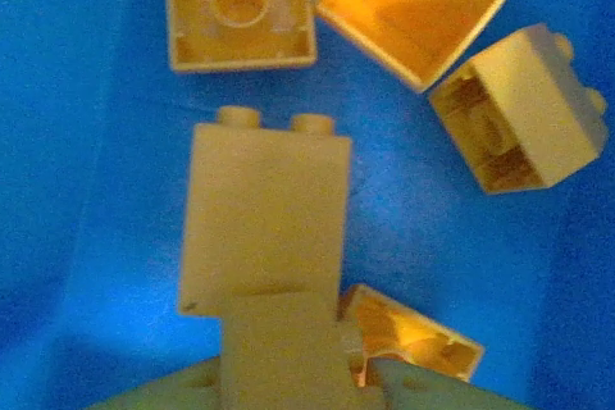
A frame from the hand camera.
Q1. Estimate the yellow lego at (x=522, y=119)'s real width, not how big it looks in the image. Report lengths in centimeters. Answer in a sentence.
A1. It measures about 3.1 centimeters.

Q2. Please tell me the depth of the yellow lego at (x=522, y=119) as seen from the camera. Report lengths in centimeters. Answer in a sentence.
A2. Its depth is about 10.7 centimeters.

